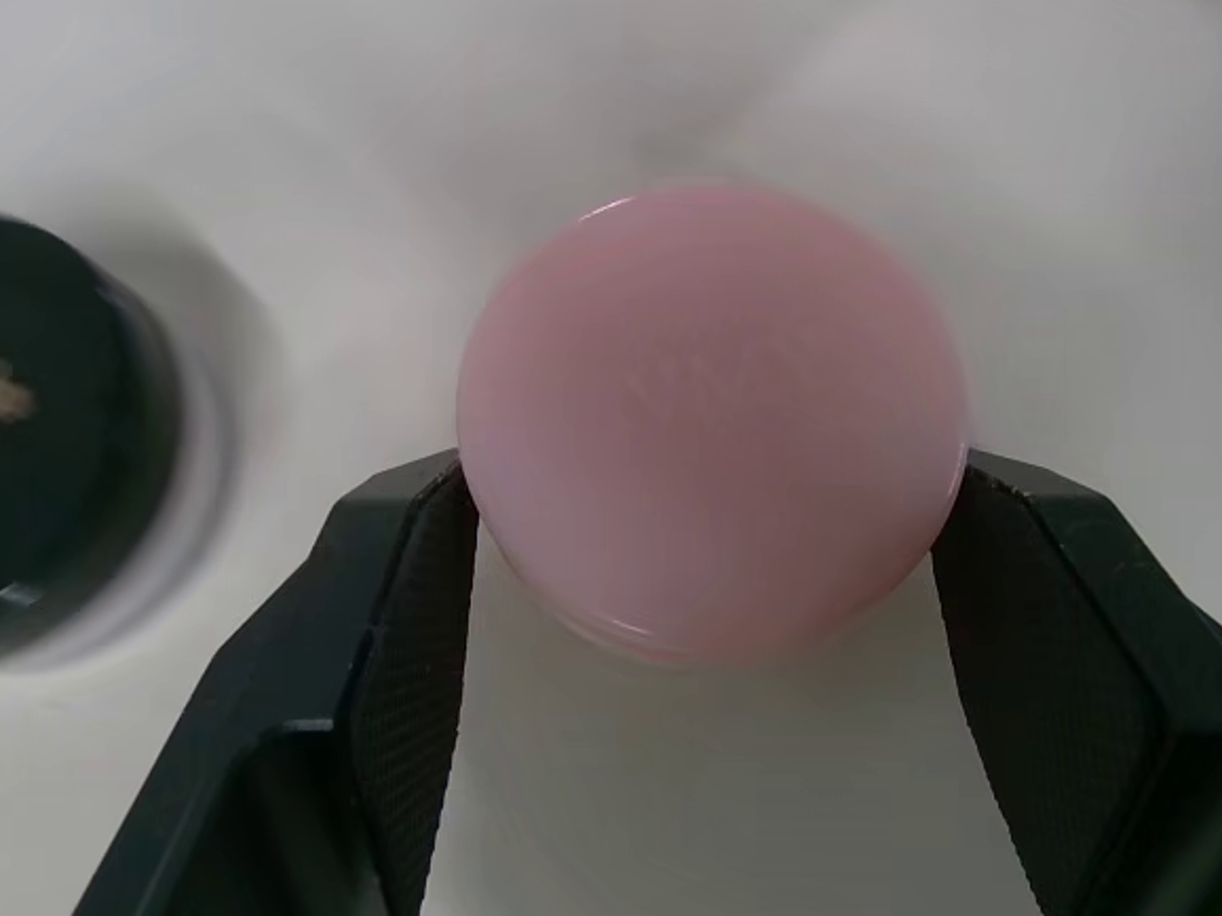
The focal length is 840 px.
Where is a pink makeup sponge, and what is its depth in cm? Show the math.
Position in the image: (712, 408)
Edge pixels: (513, 564), (913, 278)
Size in pixels = sqrt((913 - 513)^2 + (564 - 278)^2) = 492 px
Actual size: about 5.1 cm
Distance from the camera = focal length * actual size / size in pixels = 840 * 5.1 / 492 = 8.7 cm
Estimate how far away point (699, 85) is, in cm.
12.4
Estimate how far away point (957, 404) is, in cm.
8.4
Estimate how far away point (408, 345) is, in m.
0.11
